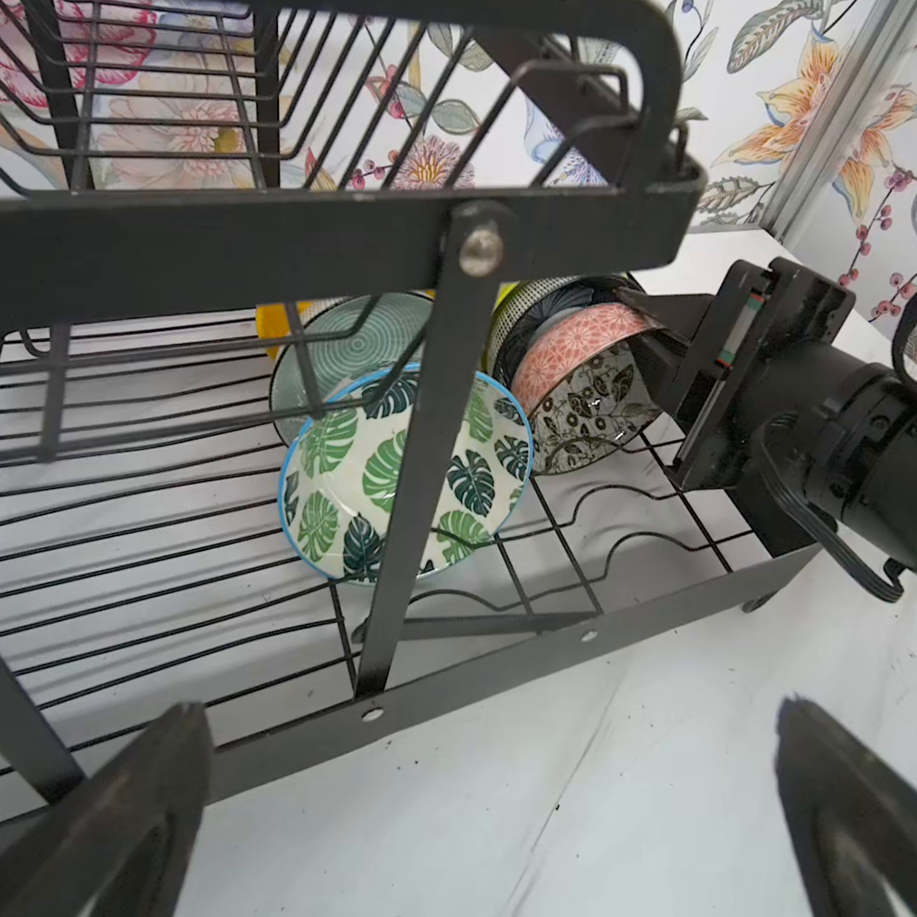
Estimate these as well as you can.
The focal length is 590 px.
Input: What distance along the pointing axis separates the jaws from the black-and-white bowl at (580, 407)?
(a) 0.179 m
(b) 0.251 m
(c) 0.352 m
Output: b
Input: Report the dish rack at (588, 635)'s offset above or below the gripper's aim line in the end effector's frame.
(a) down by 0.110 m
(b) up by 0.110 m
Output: a
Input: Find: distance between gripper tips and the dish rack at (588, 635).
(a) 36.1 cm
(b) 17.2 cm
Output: b
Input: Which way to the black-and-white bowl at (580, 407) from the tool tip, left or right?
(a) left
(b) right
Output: b
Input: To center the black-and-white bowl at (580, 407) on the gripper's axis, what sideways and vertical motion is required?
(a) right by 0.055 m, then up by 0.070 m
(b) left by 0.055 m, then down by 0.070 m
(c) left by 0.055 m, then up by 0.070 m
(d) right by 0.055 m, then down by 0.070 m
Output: d
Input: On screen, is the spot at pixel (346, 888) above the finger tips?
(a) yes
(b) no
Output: b
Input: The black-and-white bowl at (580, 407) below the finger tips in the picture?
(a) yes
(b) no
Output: b
